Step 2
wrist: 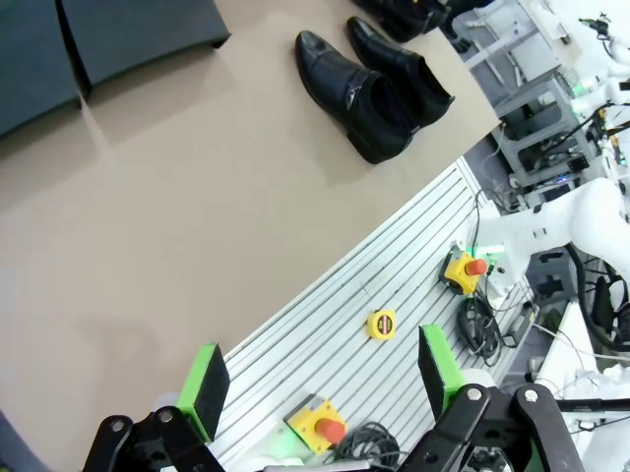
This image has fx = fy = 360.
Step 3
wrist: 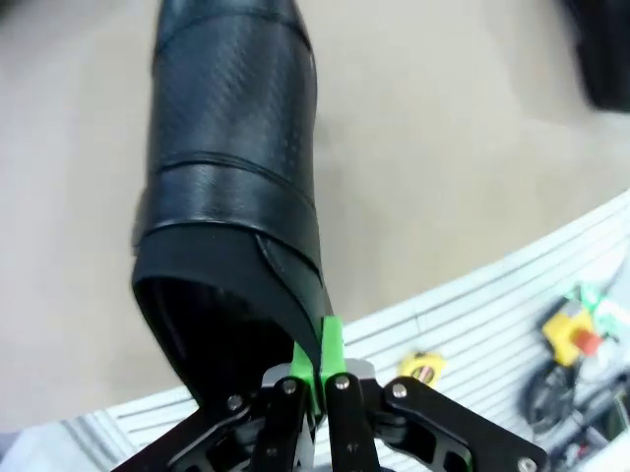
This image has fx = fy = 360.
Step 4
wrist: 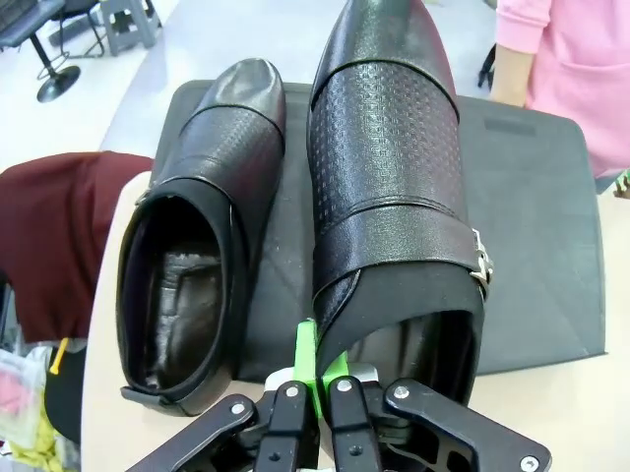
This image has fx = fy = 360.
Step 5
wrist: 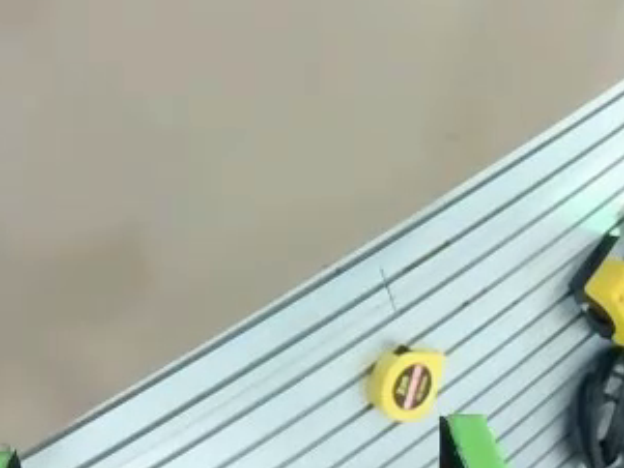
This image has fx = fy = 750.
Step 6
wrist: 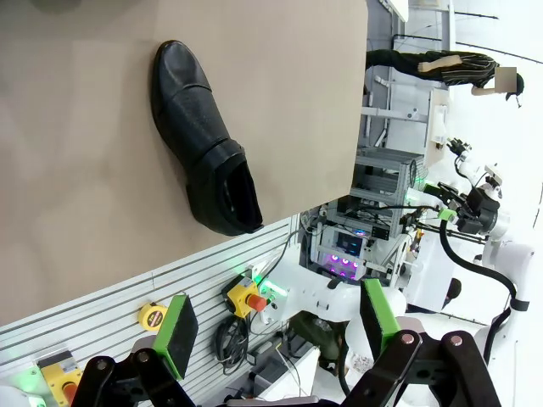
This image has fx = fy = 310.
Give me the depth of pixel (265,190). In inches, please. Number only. 22.9
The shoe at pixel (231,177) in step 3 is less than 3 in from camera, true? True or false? False
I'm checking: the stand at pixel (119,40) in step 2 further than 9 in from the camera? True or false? True
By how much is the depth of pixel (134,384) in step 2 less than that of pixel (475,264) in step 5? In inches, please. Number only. 11.1
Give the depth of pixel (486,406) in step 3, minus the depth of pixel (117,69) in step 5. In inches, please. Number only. 7.6
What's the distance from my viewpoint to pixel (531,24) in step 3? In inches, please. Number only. 9.6
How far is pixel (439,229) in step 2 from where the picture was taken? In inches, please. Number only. 33.3
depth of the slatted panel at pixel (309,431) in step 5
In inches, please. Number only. 23.0
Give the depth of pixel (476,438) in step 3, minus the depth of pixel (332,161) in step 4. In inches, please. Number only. -2.2
